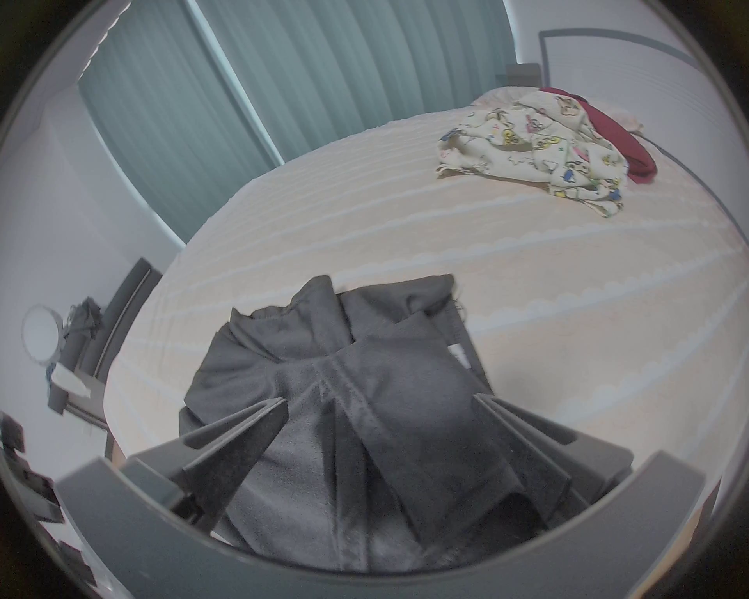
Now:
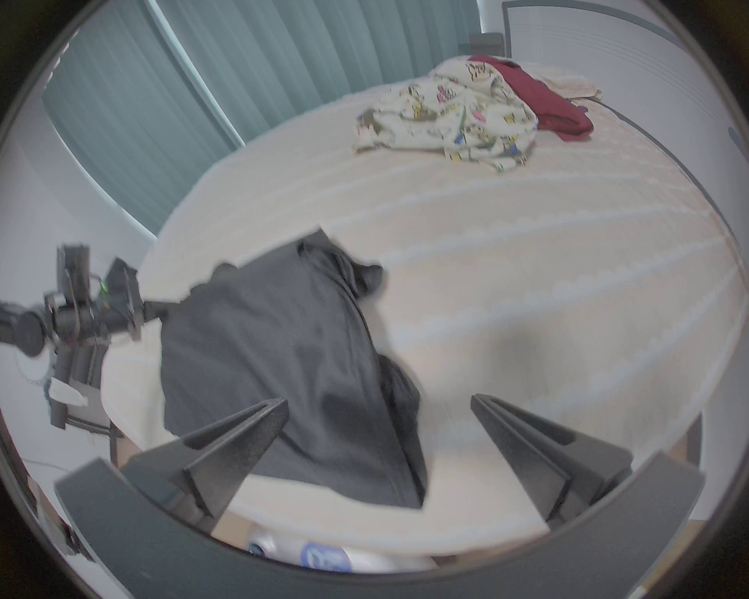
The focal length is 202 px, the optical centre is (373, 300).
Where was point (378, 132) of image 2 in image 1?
[464, 156]
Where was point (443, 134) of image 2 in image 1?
[551, 168]
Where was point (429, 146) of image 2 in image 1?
[531, 179]
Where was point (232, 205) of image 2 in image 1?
[281, 219]
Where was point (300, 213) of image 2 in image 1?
[388, 237]
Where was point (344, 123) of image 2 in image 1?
[405, 146]
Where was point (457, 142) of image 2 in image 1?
[565, 179]
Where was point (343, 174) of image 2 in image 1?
[434, 197]
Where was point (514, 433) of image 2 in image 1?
on the gripper
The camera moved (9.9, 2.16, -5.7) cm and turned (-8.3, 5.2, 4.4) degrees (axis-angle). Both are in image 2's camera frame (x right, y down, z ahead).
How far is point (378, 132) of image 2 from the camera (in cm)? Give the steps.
In image 1: (464, 156)
Lens distortion: too large to triangulate
Depth ≈ 29.1 cm
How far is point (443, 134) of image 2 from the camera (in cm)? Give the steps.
In image 1: (551, 168)
Lens distortion: too large to triangulate
Depth ≈ 22.5 cm
